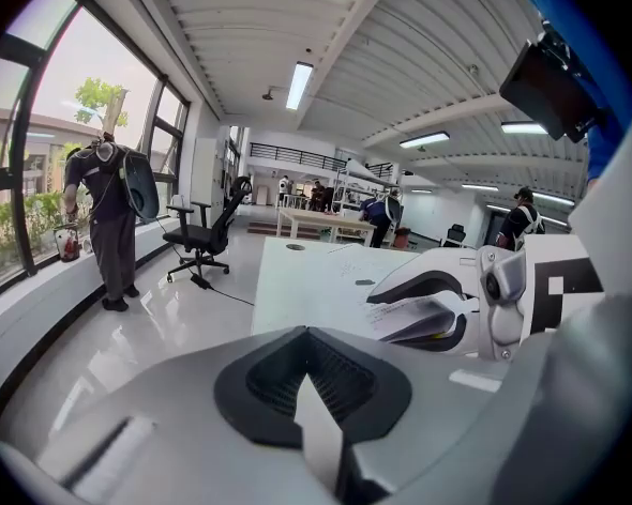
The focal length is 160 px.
sensor-to-point x=322, y=133 distance	3.62 m
farther of point x=219, y=176 and the office chair near x=207, y=234	point x=219, y=176
point x=249, y=232 depth	3.39 m
closer to camera (point x=192, y=287 vs point x=199, y=116)	point x=192, y=287
line length point x=192, y=287 to the office chair near x=207, y=234	0.55 m
point x=197, y=116 camera range	1.89 m
point x=406, y=223 z-depth	5.63 m
